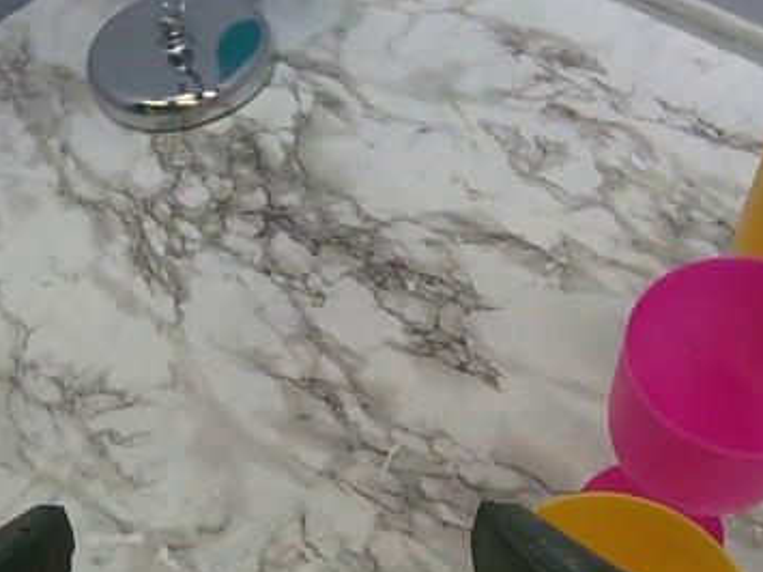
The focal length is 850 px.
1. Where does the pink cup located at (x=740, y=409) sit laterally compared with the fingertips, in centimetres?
Seen from the wrist camera, the pink cup located at (x=740, y=409) is offset from the fingertips by 18.9 cm to the right.
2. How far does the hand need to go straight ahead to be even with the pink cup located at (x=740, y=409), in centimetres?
The along-axis distance from the fingertips to the pink cup located at (x=740, y=409) works out to 14.1 cm.
